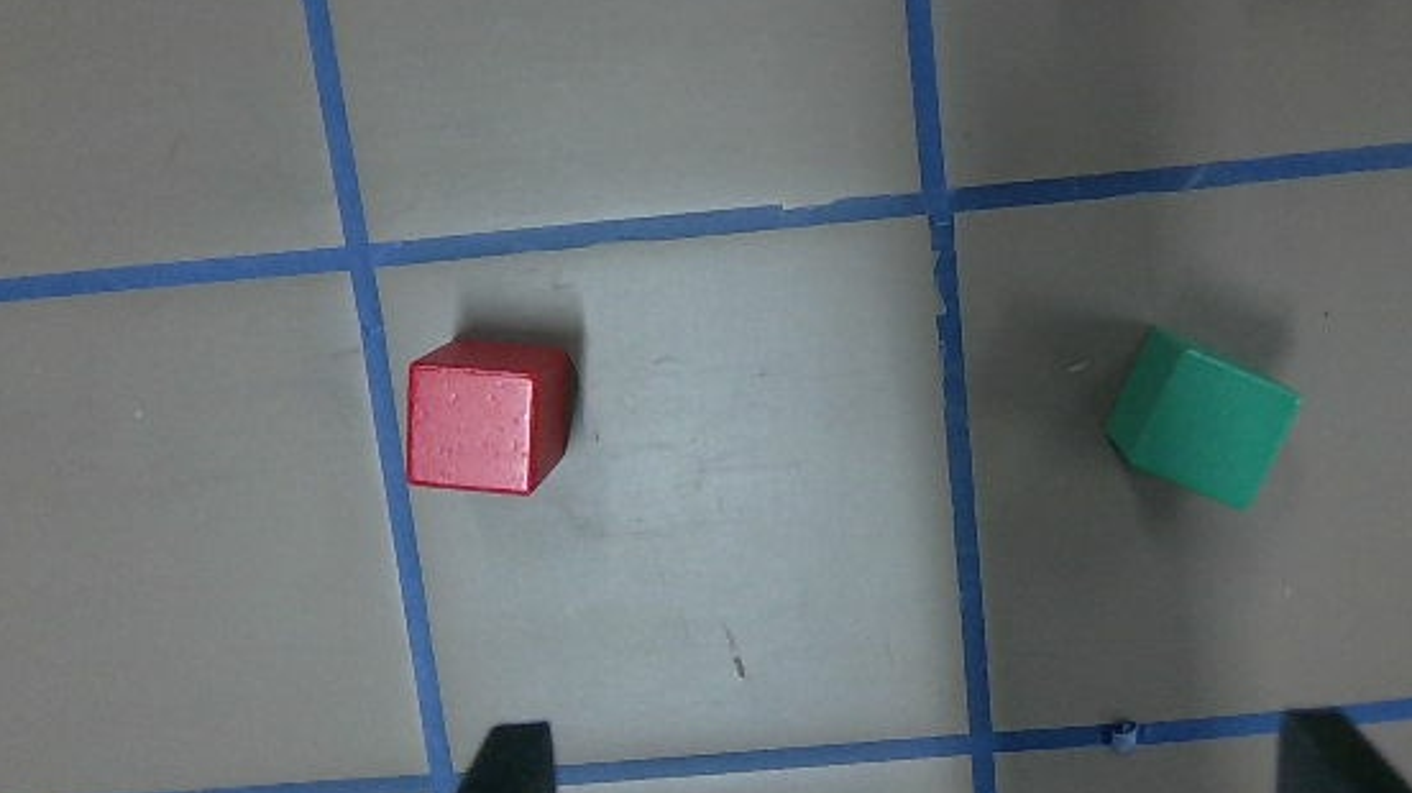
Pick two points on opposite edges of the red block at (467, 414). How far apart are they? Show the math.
Physical size: about 6.3 cm
Edge pixels: (407, 410), (567, 422)
Size in pixels = sqrt((567 - 407)^2 + (422 - 410)^2) = 160 px
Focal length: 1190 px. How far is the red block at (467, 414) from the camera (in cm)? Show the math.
Distance from the camera = focal length * physical size / size in pixels = 1190 * 6.3 / 160 = 46.9 cm
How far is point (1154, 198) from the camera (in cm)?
47.6
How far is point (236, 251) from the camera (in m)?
0.491
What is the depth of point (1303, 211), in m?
0.476
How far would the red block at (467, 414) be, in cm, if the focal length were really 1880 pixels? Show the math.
Distance from the camera = focal length * physical size / size in pixels = 1880 * 6.3 / 160 = 74.0 cm
